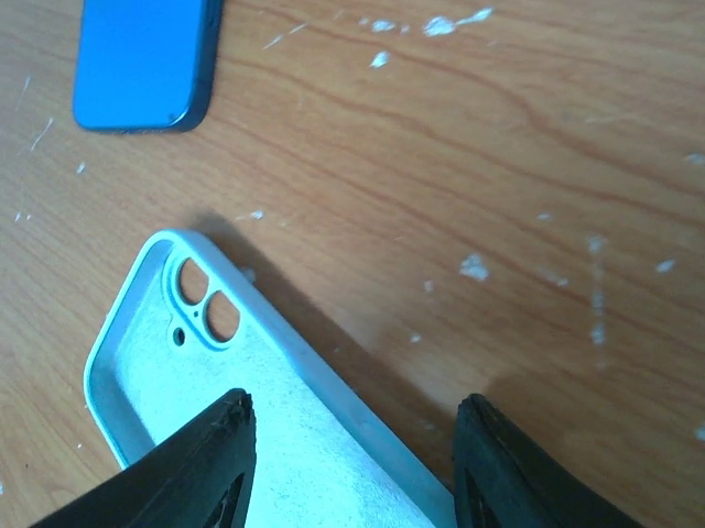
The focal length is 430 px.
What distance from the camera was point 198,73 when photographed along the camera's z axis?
5.37 inches

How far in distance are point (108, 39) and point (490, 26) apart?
5.53 inches

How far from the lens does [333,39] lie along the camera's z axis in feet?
0.390

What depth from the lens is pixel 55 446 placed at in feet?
0.587

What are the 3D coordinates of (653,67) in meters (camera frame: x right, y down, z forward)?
(0.059, -0.038, 0.083)

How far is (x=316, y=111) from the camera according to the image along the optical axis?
121 millimetres

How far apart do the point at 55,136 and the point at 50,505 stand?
0.518ft

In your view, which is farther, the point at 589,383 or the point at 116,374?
the point at 116,374

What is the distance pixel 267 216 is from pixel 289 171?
0.015 meters

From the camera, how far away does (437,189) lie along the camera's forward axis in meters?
0.103

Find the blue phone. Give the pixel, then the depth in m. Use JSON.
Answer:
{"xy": [143, 61], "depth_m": 0.148}

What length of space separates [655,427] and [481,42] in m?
0.089

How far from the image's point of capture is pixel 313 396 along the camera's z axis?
11.3 centimetres

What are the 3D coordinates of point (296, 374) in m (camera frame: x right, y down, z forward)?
(-0.015, 0.030, 0.114)

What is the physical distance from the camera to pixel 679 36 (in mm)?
81

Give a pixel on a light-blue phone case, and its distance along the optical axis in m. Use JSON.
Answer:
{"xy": [182, 380], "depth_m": 0.139}

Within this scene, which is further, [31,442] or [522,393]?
[31,442]

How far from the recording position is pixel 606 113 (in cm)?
8.6

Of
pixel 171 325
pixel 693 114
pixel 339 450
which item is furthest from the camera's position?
pixel 171 325
